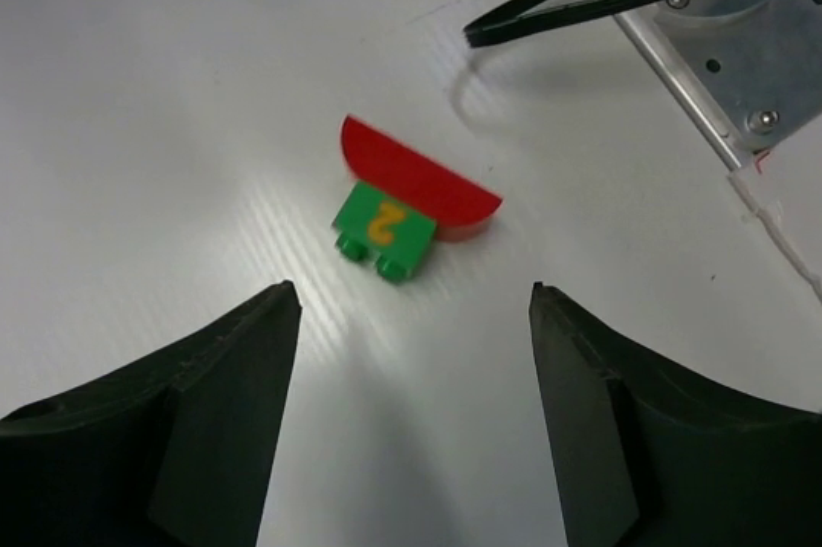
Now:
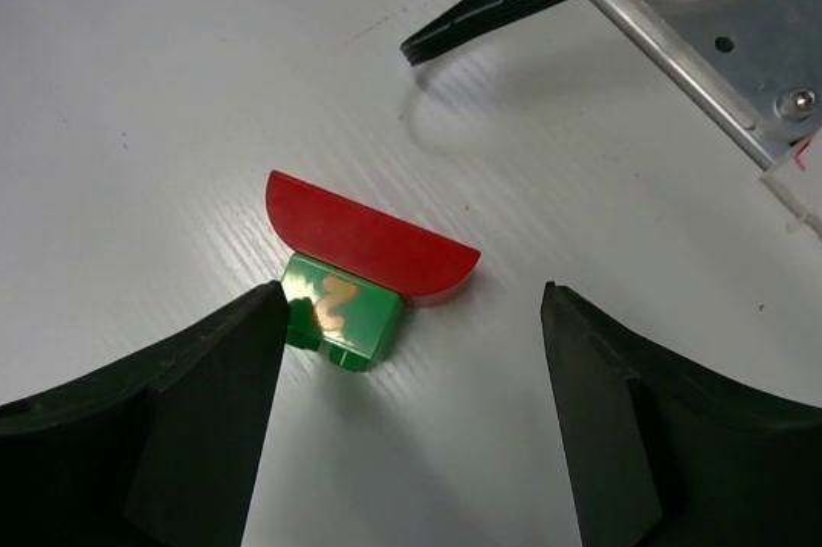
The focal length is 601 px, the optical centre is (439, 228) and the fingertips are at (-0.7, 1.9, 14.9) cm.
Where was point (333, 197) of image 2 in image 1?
[394, 142]
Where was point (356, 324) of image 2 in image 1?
[401, 241]
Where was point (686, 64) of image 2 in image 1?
[681, 78]
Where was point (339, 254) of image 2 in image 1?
[394, 186]
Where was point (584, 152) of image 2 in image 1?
[591, 138]
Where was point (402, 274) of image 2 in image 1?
[440, 208]
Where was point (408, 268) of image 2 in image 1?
[445, 204]
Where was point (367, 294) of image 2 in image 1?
[412, 219]
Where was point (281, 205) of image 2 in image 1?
[353, 142]
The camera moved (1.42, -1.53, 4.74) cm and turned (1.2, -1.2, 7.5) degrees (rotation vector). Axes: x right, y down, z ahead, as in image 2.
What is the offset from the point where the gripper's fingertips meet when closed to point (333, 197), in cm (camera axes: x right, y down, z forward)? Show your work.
In image 1: (394, 142)
Lens distortion: small
Corrected for the turn = (394, 142) rotated by (-1.2, 1.2, -7.5) degrees = (397, 161)
Disparity in x = 397 - 333 = 64 px
Pixels from centre = 397 - 439 = -42 px
Depth = (focal length * move right - pixels from centre * move ahead) / disparity = (601 * 1.42 - (-42) * 4.74) / 64 = (853.42 - (-199.08)) / 64 = 1052.5 / 64 = 16.4 cm
Right of the camera = (x - centre x) * depth / focal length = (333 - 439) * 16.4 / 601 = -2.9 cm
Down from the camera = (y - centre y) * depth / focal length = (197 - 228) * 16.4 / 601 = -0.8 cm
From the fingertips = (right, down, depth) - fingertips = (-2.9, -0.8, 16.4) - (-0.7, 1.9, 14.9) = (-2.2, -2.7, 1.5) cm
Between the fingers? no
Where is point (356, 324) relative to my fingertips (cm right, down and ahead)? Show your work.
In image 1: (401, 241)
Lens distortion: small
Corrected for the turn = (401, 241) rotated by (-1.2, 1.2, -7.5) degrees = (416, 258)
Disparity in y = 258 - 324 = -66 px
Pixels from centre = 258 - 228 = 30 px
Depth = (focal length * move down - pixels from centre * move ahead) / disparity = (601 * (-1.53) - 30 * 4.74) / (-66) = (-919.53 - 142.2) / (-66) = -1061.73 / (-66) = 16.1 cm
Right of the camera = (x - centre x) * depth / focal length = (356 - 439) * 16.1 / 601 = -2.2 cm
Down from the camera = (y - centre y) * depth / focal length = (324 - 228) * 16.1 / 601 = 2.6 cm
From the fingertips = (right, down, depth) - fingertips = (-2.2, 2.6, 16.1) - (-0.7, 1.9, 14.9) = (-1.5, 0.7, 1.2) cm
Between the fingers? maybe
